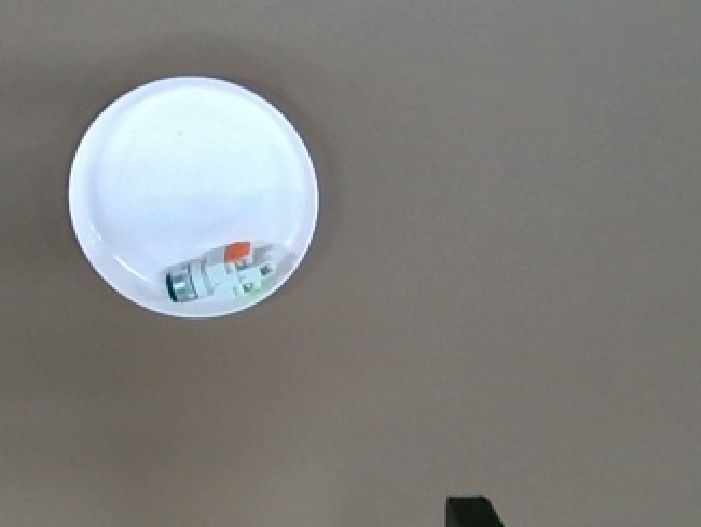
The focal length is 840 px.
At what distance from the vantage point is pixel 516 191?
64.4cm

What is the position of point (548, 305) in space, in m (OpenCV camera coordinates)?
(0.153, 0.032, 0.677)

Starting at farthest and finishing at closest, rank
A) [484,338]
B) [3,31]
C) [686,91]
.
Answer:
[484,338] → [686,91] → [3,31]

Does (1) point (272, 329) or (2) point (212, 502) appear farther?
(2) point (212, 502)

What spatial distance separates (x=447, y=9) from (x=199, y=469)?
0.418m

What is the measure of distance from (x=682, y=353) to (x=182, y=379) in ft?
1.311

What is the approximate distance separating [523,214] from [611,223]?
0.068m

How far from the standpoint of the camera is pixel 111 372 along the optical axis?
2.187ft

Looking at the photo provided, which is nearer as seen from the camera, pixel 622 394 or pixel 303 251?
pixel 303 251

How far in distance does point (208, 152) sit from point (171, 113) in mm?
39

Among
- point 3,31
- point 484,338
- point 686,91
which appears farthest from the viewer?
point 484,338

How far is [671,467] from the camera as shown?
0.734 meters

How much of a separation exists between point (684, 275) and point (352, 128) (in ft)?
0.929

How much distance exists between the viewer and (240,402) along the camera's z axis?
684 millimetres

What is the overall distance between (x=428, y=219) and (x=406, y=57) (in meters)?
0.124

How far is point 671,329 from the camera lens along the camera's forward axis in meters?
0.692

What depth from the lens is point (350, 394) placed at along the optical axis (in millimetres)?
690

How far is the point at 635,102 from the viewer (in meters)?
0.628

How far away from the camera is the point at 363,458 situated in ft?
2.331

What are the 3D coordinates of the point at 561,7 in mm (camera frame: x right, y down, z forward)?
(149, -182, 601)

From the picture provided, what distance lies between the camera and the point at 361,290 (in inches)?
26.00

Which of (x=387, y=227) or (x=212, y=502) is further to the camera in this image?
(x=212, y=502)

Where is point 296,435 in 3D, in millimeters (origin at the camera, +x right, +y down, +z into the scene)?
(-46, 141, 698)
